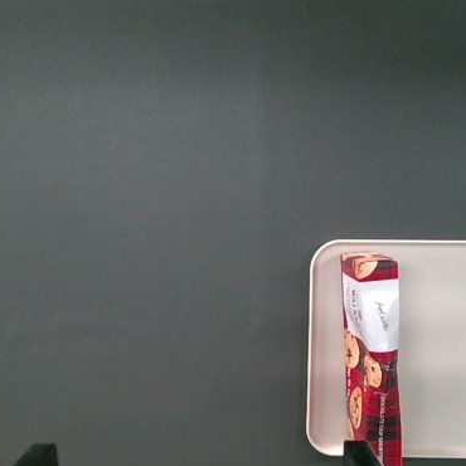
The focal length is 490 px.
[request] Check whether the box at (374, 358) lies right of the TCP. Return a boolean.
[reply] True
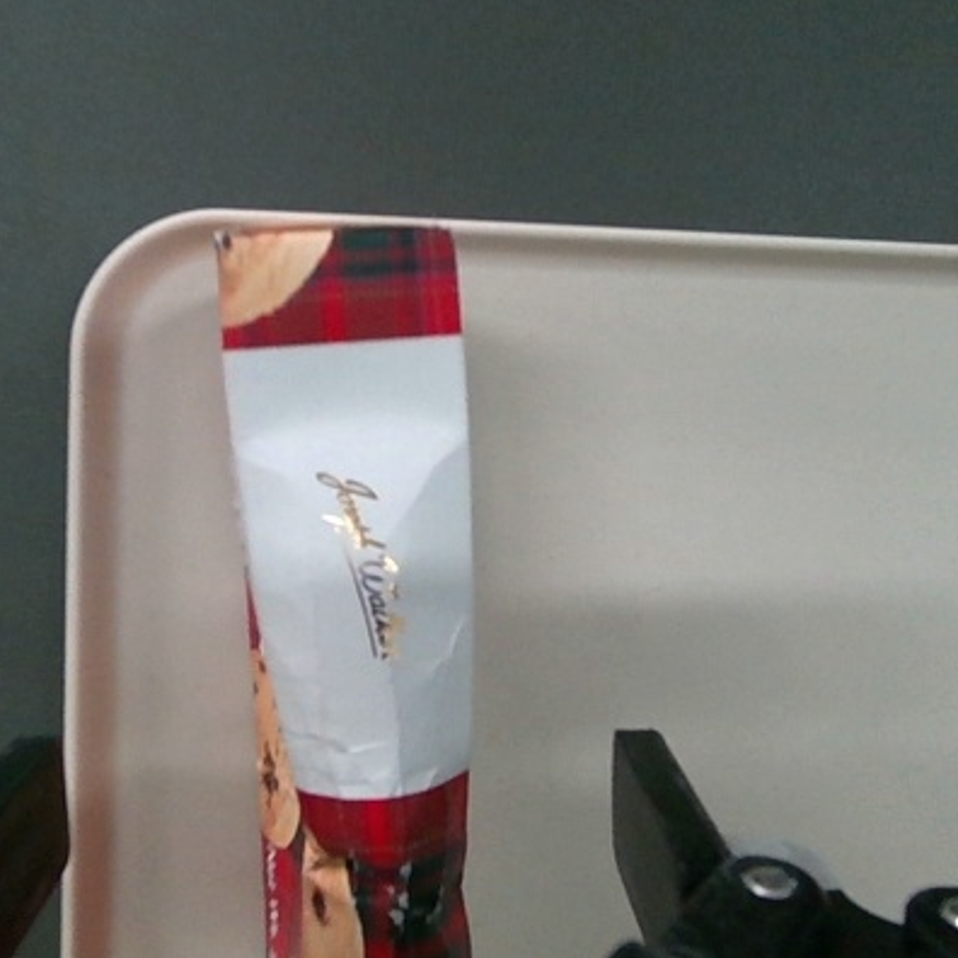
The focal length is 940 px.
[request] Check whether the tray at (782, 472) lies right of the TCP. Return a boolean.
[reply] True
